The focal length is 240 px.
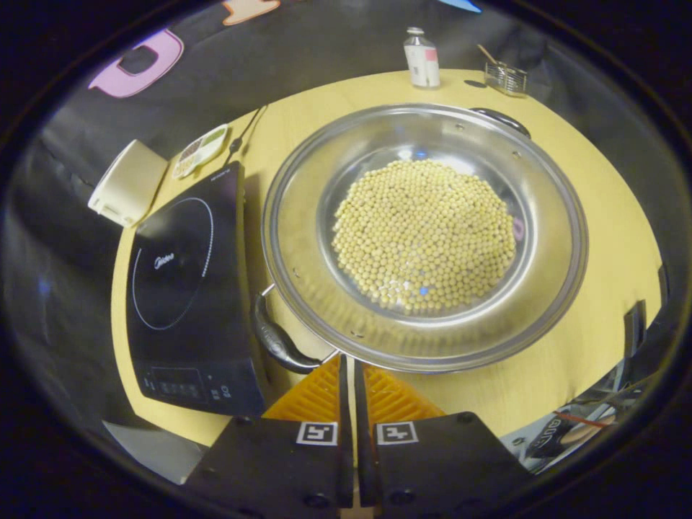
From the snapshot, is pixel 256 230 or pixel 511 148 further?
pixel 256 230

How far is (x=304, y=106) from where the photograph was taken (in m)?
0.40

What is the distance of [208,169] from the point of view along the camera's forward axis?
39.8 centimetres

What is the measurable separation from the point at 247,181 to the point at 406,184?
256 millimetres

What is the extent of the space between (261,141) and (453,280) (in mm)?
432

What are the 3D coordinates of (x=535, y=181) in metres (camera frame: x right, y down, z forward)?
(0.204, -0.098, 0.173)

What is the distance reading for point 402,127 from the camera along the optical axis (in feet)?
0.75

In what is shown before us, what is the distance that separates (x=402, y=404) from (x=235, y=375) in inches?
6.61

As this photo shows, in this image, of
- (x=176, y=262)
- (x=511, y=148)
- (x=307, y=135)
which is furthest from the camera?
(x=307, y=135)

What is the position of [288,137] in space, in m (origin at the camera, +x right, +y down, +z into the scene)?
(-0.105, -0.254, 0.360)

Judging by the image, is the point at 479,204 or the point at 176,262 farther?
the point at 176,262

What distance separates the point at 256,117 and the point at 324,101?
17.7 centimetres

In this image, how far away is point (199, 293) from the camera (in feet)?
0.73

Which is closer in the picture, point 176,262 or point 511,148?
point 511,148

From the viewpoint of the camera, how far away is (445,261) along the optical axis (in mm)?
219

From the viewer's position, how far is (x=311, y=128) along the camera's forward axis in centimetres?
35.3

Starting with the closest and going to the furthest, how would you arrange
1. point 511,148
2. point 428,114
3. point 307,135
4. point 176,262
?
point 511,148, point 428,114, point 176,262, point 307,135

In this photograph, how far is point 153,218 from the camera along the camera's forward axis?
1.028 ft

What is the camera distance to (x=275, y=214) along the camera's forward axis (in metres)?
0.20

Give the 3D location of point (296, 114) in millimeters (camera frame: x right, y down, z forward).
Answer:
(-105, -347, 391)

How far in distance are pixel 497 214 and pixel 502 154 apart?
83 mm

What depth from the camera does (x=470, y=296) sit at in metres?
0.20

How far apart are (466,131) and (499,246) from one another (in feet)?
0.51
